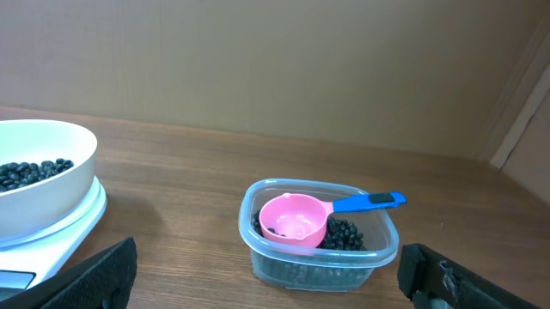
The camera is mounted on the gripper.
Query: How far does the hand need to go straight ahead to be even with the scale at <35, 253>? Report lengths in meters. Reply in plain English.
Result: 0.13 metres or so.
Query: Is the scale leftwards compared to the claw?
Result: yes
Query: You're trying to reach the blue handle. Move left or right? Reply in plain English.
Result: Right, I think.
Query: Relative distance to fingertips: is the bowl at <37, 141> or the scoop closer? Reply in plain English.
Result: The scoop, it's closer.
